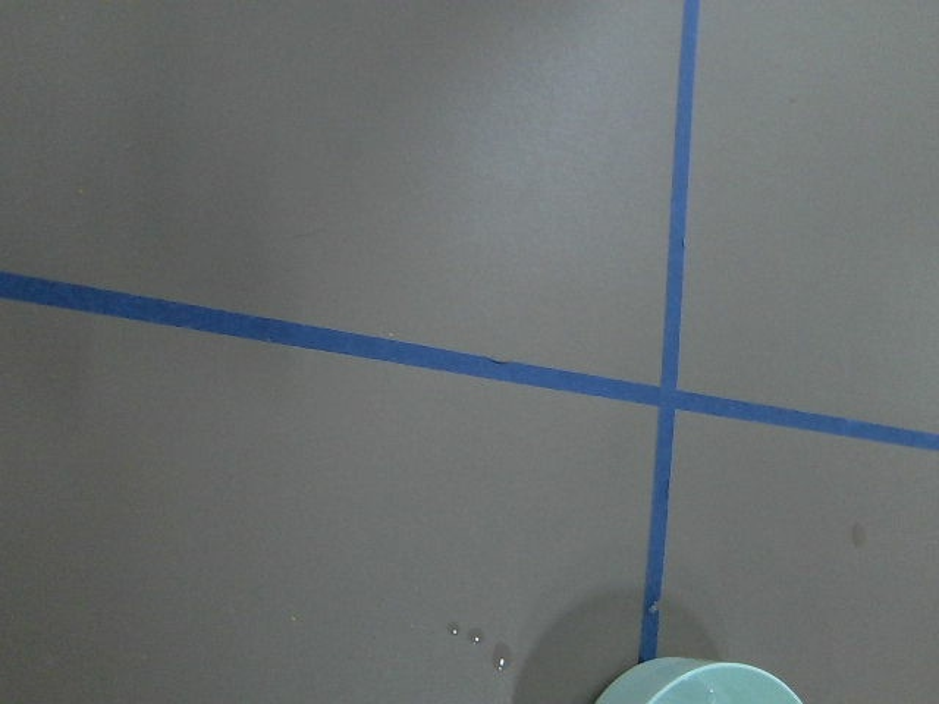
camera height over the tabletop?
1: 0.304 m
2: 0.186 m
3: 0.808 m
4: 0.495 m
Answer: 1
